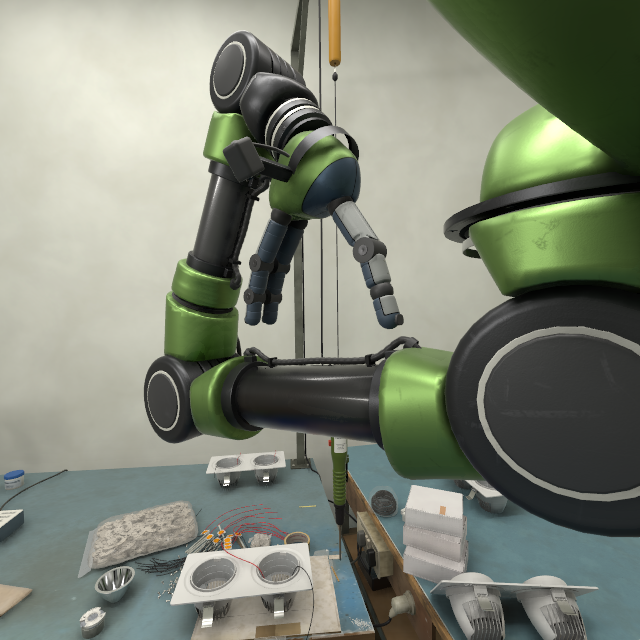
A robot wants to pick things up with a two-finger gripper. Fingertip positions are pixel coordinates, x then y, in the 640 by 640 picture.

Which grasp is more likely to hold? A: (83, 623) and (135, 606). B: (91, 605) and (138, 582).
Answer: B

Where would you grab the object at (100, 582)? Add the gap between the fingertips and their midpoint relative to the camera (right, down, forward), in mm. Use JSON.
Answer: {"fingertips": [[90, 602], [139, 583]], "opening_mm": 90, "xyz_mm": [-432, 577, 726]}

